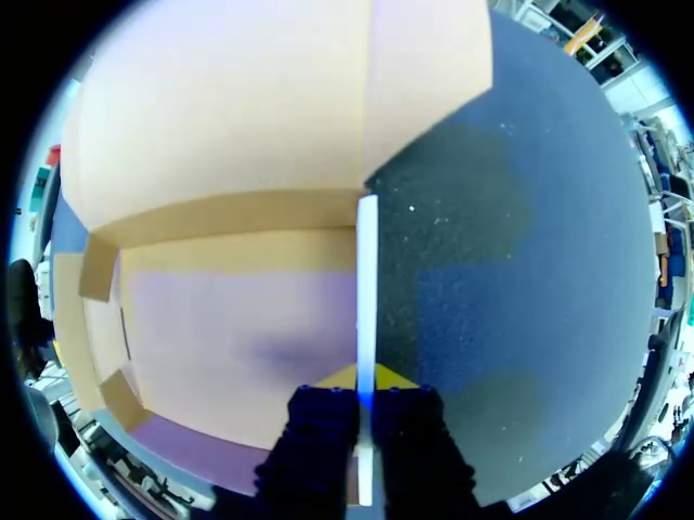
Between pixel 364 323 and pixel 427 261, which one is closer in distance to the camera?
pixel 364 323

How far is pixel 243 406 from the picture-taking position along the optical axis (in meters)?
0.108

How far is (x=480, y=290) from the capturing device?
11.0cm

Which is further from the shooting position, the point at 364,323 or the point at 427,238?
the point at 427,238

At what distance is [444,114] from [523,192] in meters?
0.070

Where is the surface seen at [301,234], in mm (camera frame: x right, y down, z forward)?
(-30, -21, 107)

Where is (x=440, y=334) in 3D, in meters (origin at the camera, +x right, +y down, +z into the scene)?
(0.040, 0.029, 0.111)

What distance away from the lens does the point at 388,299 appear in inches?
4.31

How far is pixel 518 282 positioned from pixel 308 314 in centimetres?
11.9

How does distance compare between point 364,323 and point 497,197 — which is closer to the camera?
point 364,323

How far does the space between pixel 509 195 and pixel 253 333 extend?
6.51 inches

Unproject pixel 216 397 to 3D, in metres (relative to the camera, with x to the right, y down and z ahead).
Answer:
(-0.093, 0.076, 0.108)

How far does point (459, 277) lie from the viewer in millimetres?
110

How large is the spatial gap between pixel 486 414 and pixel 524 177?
15.7 centimetres

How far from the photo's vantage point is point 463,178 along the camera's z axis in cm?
10.8

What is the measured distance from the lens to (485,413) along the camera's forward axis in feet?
0.373

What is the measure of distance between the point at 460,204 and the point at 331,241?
2.78 inches

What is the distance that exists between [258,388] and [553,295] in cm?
19.3

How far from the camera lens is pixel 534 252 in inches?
4.36

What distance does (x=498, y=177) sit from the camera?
0.109 m

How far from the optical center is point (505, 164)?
109 mm
